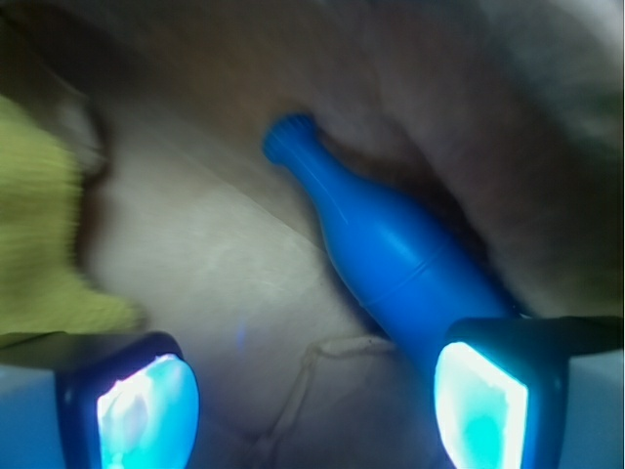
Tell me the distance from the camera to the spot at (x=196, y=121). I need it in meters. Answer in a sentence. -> That's 0.115 meters.
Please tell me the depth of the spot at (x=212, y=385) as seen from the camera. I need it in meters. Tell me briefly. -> Looks like 0.102 meters.
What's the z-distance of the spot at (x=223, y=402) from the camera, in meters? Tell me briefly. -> About 0.102 meters.
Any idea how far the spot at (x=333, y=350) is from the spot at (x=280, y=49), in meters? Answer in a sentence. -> The distance is about 0.097 meters.
